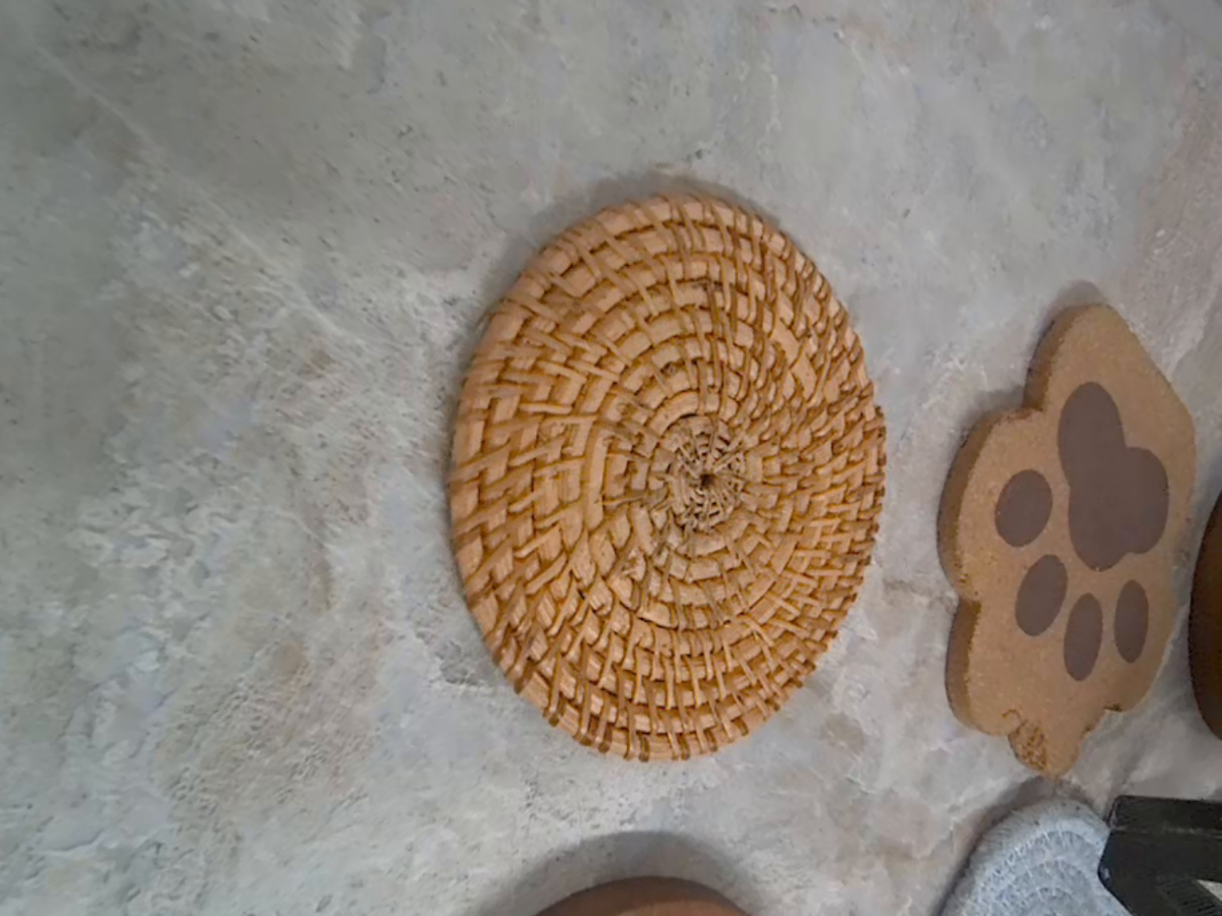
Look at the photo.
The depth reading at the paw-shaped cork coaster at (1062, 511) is 258 millimetres.
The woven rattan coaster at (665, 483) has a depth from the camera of 182 millimetres.
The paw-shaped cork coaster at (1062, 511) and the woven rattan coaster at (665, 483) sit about 137 millimetres from each other.
